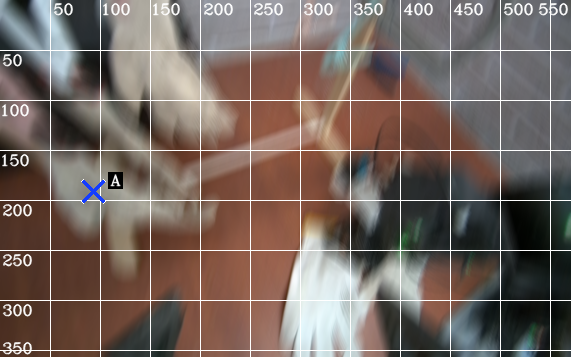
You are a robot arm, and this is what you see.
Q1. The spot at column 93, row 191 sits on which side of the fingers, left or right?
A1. left

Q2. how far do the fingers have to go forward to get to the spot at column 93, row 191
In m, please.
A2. 0.106

